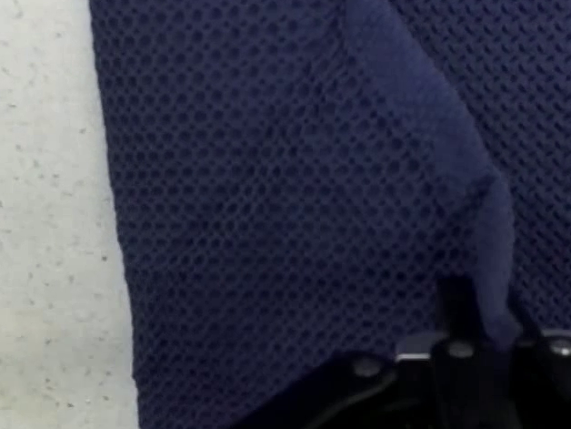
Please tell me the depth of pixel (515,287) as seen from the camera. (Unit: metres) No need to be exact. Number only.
0.20
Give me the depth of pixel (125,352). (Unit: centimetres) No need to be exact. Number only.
26
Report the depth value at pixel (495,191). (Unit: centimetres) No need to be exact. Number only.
17
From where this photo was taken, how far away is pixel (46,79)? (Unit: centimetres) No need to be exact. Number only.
25
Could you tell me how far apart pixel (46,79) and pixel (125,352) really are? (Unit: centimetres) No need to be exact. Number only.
10
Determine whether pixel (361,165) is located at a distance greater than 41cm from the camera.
Nope
